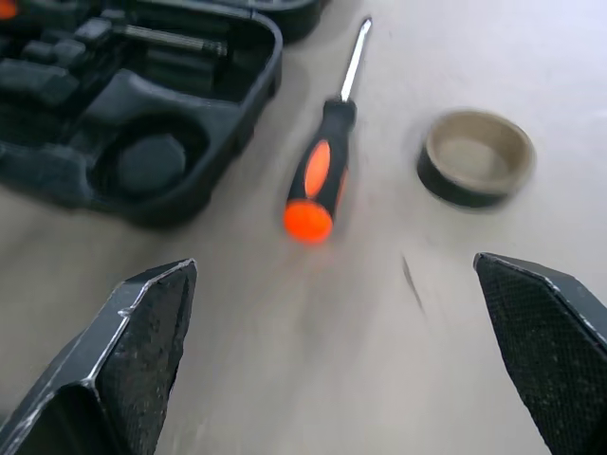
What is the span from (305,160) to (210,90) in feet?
0.259

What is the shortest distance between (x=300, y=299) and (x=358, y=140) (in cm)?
9.1

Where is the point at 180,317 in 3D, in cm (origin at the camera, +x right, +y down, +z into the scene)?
(-2.8, 2.1, 8.8)

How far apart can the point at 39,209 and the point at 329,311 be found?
15.3 cm

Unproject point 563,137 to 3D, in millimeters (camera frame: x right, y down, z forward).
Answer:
(138, -47, 191)

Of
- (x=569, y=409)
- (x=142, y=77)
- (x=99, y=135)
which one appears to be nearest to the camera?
(x=569, y=409)

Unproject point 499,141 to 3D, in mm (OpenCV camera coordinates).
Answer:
(102, -44, 188)

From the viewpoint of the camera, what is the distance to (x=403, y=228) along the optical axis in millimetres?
174

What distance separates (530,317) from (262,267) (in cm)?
11.1

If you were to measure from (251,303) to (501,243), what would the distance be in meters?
0.114

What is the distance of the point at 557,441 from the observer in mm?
69

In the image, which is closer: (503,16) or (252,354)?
(252,354)

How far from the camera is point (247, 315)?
0.516 feet

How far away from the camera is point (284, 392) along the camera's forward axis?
0.143 metres

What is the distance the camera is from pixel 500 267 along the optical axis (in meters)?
0.089

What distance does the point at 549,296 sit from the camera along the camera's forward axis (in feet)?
0.233

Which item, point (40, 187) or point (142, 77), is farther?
point (142, 77)

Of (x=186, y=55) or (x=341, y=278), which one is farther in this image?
(x=186, y=55)

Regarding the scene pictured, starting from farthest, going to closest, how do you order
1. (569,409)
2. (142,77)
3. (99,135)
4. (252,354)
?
1. (142,77)
2. (99,135)
3. (252,354)
4. (569,409)

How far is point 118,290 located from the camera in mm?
73

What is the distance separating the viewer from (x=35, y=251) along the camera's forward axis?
0.175 metres

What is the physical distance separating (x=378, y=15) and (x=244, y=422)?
247 mm

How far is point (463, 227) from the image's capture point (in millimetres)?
172
